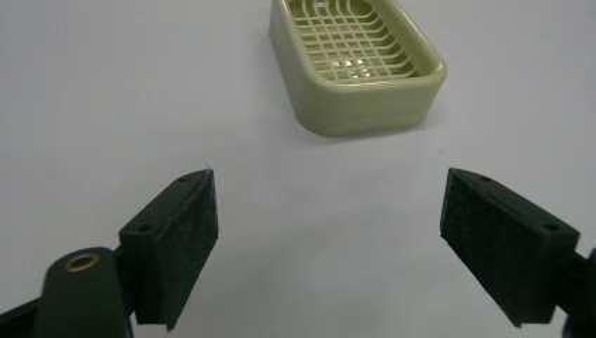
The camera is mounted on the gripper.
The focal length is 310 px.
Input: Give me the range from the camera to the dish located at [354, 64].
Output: 19.1 cm
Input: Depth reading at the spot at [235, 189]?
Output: 15.0 cm
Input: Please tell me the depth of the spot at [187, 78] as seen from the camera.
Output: 19.2 cm
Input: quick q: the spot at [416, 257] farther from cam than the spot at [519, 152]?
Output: no
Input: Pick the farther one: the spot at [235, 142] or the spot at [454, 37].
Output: the spot at [454, 37]
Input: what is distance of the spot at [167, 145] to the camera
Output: 16.1 cm
